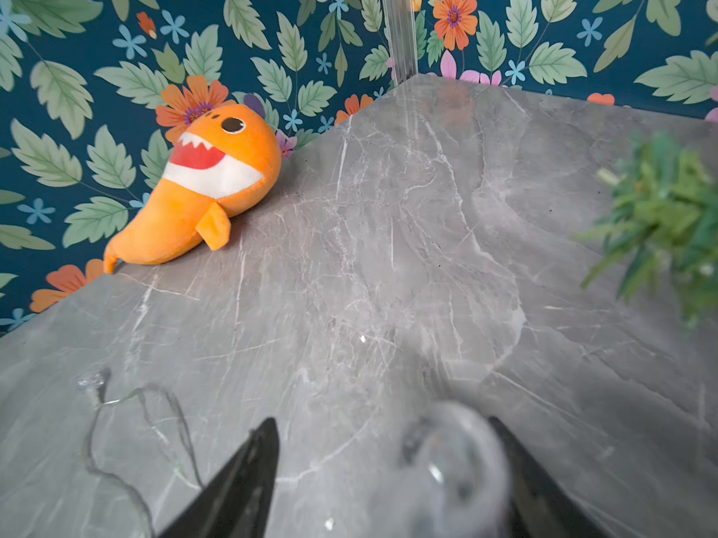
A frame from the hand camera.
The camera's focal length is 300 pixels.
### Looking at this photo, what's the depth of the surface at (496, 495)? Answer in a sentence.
The surface at (496, 495) sits about 80 mm away.

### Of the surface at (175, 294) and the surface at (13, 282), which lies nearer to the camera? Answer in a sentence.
The surface at (175, 294) is closer to the camera.

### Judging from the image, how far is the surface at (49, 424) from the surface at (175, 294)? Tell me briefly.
Roughly 124 mm.

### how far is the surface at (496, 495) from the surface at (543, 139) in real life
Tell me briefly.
About 370 mm, straight-line.

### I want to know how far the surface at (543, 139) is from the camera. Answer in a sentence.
The surface at (543, 139) sits about 338 mm away.

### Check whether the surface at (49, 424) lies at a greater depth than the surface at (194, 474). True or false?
True

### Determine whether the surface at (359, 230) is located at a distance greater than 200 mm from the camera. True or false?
True

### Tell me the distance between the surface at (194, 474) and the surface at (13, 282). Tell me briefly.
Estimated: 378 mm.

